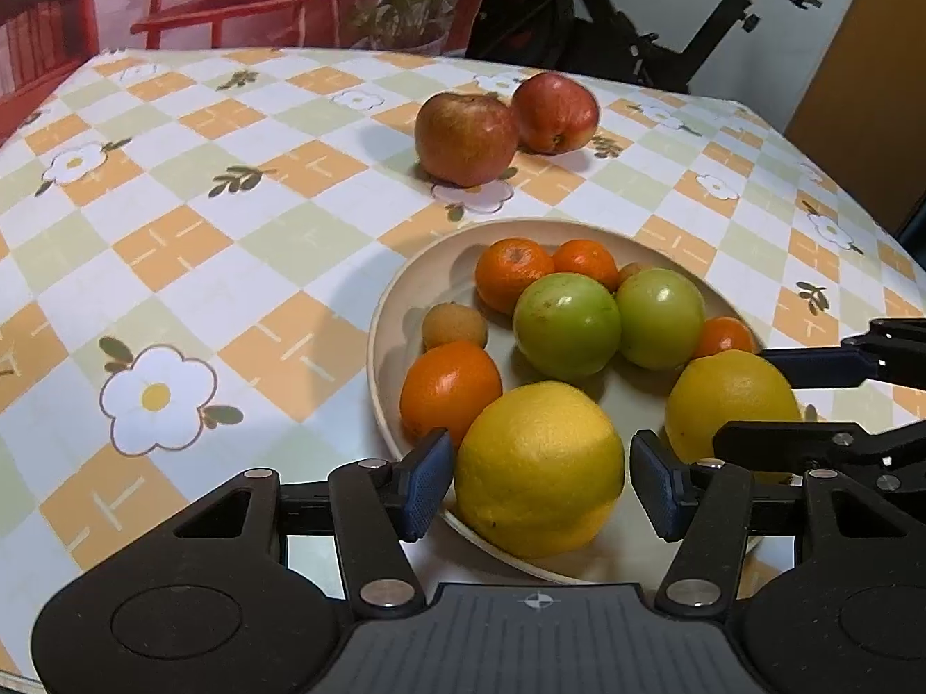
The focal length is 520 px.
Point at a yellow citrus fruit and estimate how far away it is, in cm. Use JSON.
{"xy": [540, 460], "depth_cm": 14.0}
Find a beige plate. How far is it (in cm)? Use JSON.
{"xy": [625, 551], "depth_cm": 18.3}
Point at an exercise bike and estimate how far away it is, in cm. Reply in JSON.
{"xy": [528, 25], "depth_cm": 130.7}
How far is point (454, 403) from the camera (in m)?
0.18
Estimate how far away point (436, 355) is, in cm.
18.8
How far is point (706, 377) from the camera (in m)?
0.20
